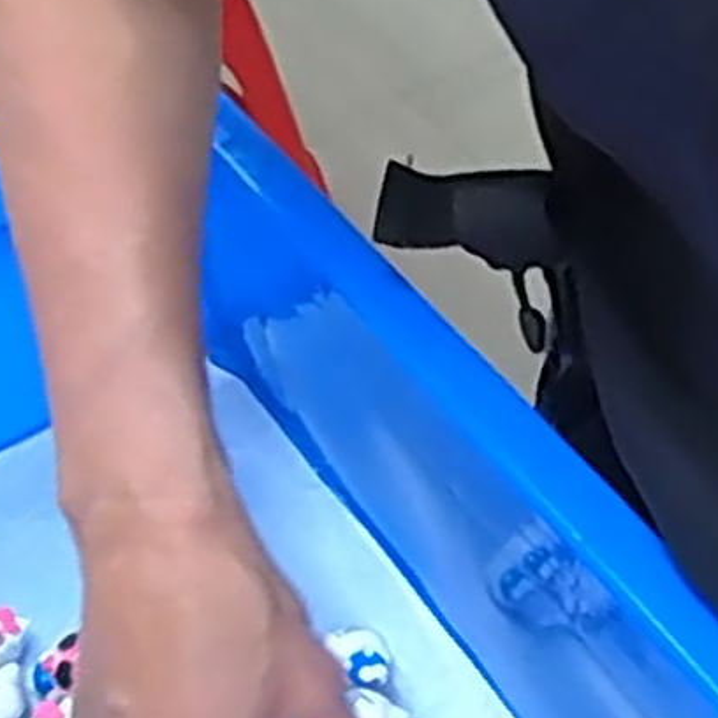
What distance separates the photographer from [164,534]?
0.343m

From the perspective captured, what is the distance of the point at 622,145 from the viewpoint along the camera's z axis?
25.0cm

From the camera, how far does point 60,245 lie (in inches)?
14.16

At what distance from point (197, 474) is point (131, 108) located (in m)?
0.102

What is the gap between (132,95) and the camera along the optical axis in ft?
1.203

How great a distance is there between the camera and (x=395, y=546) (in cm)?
48.0

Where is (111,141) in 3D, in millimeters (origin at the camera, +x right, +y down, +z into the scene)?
(-66, -58, 360)

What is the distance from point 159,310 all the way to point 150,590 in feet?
0.247

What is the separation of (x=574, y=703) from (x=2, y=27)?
0.897 feet

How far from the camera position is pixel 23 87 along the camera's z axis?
0.364 m

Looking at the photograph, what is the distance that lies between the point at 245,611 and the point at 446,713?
0.425 ft

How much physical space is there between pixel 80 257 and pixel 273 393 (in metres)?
0.175

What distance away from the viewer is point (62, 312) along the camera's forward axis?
362 mm

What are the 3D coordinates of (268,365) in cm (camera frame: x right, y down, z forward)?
(-3.5, 0.3, 50.9)

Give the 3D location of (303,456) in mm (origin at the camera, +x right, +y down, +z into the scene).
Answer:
(-23, 41, 531)

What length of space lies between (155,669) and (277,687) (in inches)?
1.29

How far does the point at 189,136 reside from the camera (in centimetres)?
38.3

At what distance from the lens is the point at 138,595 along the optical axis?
1.126 ft
